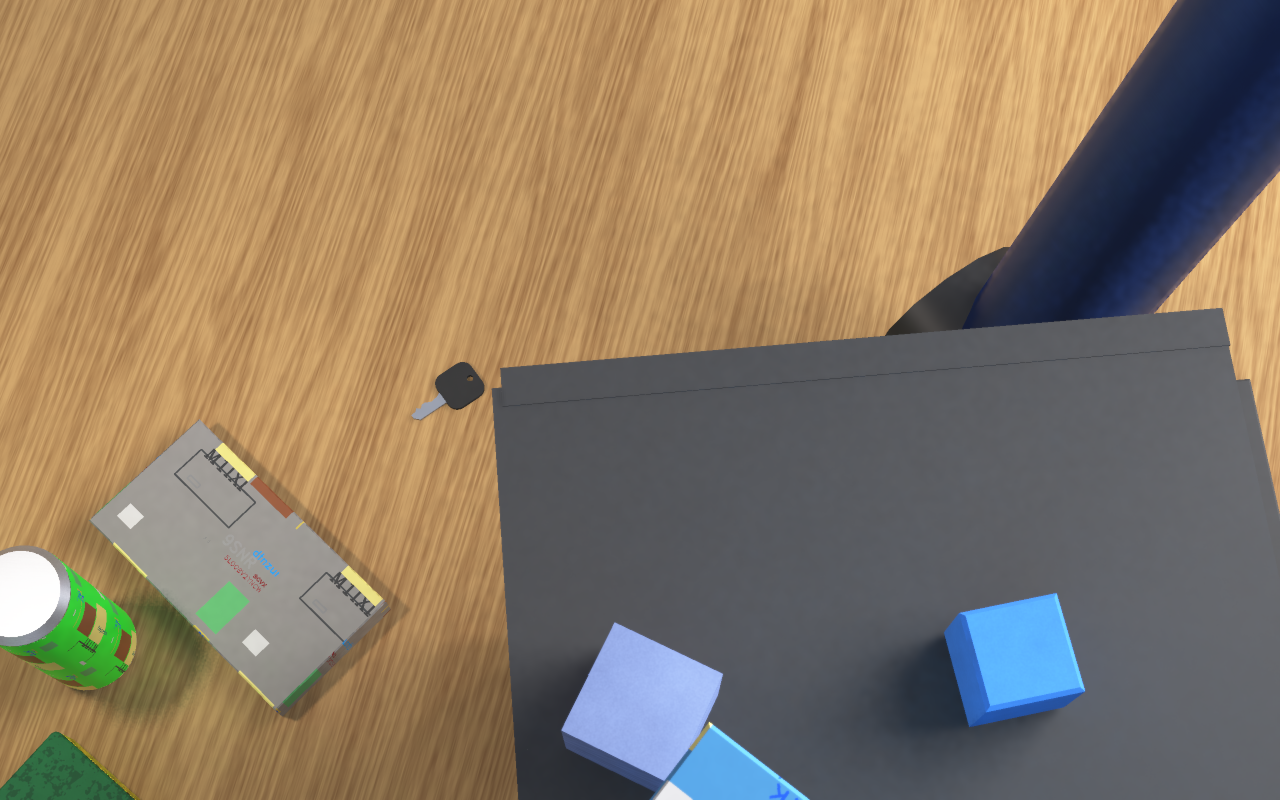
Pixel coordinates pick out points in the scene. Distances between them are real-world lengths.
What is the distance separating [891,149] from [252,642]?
1.659 ft

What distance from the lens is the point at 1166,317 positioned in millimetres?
623

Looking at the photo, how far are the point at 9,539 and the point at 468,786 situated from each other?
31.4 cm

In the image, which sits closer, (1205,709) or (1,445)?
(1205,709)

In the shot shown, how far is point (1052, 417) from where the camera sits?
2.005ft

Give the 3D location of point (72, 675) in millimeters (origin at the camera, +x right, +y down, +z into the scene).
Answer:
(-314, 153, 964)

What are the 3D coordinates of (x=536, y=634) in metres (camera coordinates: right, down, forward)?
(-0.035, 0.079, 0.585)

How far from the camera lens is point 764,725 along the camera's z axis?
57.5cm

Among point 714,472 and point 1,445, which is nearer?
point 714,472

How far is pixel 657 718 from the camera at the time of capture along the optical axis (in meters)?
0.538

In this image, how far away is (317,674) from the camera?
99.9cm

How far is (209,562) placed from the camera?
1.013 m

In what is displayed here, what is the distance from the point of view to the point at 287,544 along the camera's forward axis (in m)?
1.016

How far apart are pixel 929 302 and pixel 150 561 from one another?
18.53 inches

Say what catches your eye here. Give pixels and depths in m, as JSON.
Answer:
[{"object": "cube", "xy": [640, 708], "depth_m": 0.539}, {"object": "box", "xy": [240, 566], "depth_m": 1.012}]

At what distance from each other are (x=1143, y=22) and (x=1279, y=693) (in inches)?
27.09

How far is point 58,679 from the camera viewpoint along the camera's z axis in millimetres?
977

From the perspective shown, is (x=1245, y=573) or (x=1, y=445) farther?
(x=1, y=445)
